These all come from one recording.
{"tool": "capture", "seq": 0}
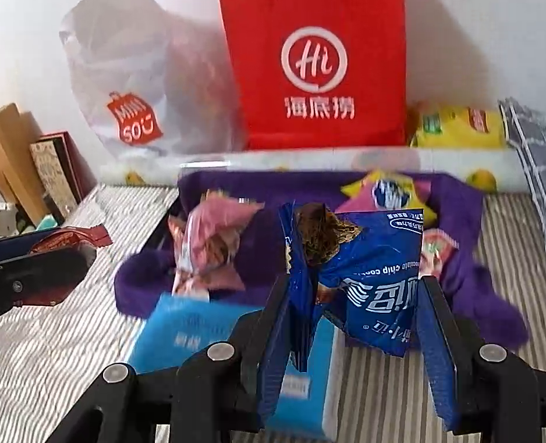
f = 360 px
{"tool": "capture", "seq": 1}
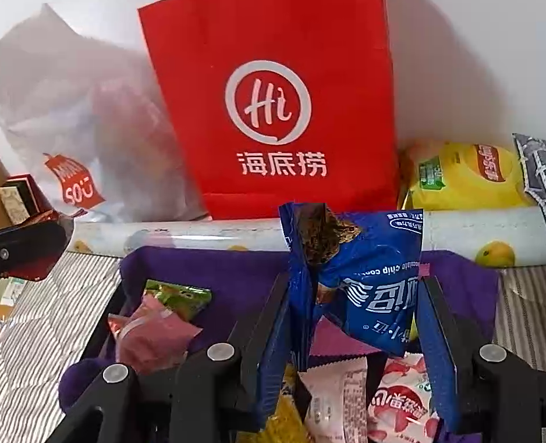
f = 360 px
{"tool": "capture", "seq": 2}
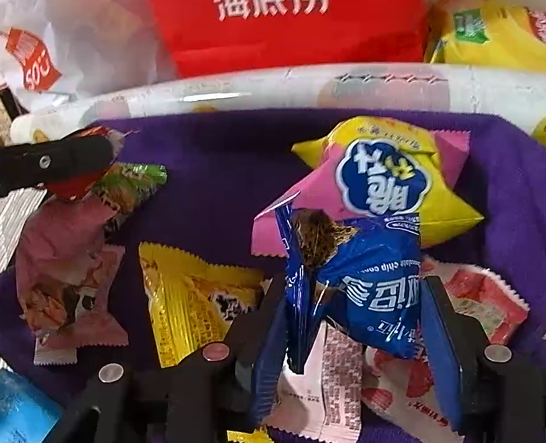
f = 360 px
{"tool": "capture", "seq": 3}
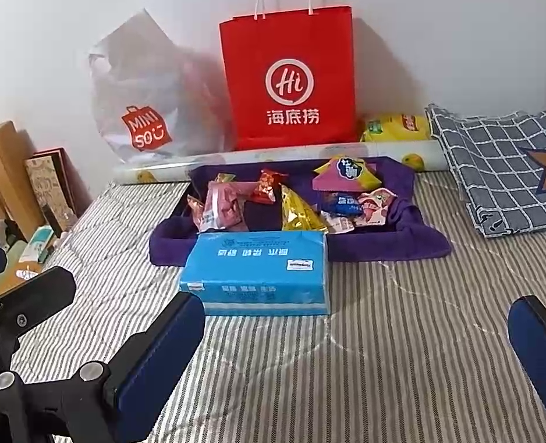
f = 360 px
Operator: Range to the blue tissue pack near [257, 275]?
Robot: The blue tissue pack near [257, 275] sits about 36.1 centimeters away.
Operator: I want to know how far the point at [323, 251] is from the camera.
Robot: Depth: 37.7 centimeters.
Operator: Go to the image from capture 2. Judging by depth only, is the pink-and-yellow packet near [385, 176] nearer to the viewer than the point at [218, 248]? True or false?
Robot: true
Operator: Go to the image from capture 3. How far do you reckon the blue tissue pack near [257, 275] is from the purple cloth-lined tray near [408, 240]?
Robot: Roughly 18.6 centimeters.
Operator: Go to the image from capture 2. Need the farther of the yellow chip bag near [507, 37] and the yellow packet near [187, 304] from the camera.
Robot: The farther one is the yellow chip bag.
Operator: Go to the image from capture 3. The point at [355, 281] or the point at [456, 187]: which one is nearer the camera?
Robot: Closer: the point at [355, 281]
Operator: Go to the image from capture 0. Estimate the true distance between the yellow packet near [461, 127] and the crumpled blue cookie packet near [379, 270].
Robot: 41.7 centimeters
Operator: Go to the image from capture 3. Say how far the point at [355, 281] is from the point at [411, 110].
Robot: Estimated: 44.6 centimeters.
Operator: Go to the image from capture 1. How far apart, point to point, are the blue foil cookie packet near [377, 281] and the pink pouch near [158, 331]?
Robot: 19.0 centimeters or so.
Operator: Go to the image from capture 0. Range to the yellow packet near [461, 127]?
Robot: The camera is 42.8 centimeters from the yellow packet near [461, 127].
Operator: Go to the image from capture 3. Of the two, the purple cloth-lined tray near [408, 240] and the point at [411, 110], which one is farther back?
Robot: The point at [411, 110] is the farther one.
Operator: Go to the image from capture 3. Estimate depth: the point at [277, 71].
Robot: Depth: 57.5 centimeters.
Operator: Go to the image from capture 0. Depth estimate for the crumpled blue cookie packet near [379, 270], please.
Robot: Around 10.4 centimeters.
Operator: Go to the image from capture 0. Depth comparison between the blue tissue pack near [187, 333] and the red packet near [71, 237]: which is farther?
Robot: The blue tissue pack is further away.
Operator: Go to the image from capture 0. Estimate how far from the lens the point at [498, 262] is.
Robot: 30.7 centimeters from the camera.
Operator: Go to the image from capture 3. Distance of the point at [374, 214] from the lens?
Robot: Close to 45.2 centimeters.
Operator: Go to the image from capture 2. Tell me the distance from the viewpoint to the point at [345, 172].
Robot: Roughly 14.1 centimeters from the viewpoint.
